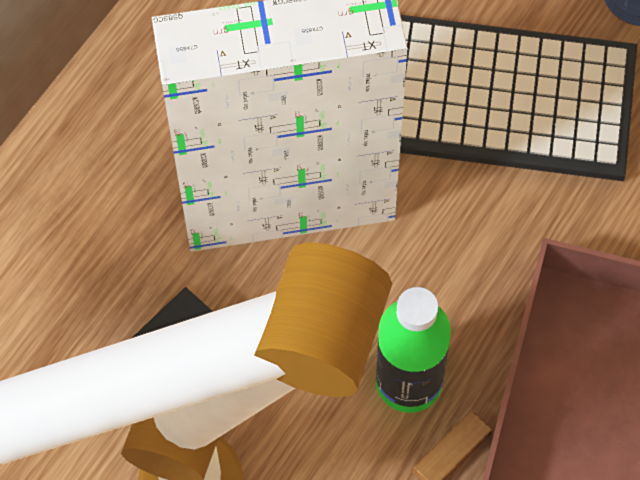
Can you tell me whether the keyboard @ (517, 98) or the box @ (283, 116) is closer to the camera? the box
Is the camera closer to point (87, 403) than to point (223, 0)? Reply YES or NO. YES
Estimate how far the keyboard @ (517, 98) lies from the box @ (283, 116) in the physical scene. ~0.31 meters
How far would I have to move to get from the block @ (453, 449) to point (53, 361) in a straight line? ~0.34 meters
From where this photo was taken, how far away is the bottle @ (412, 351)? ~1.45 meters
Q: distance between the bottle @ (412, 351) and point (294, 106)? ~0.21 meters
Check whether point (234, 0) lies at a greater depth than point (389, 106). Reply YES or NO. YES
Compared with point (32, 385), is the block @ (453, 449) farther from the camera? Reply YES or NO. YES
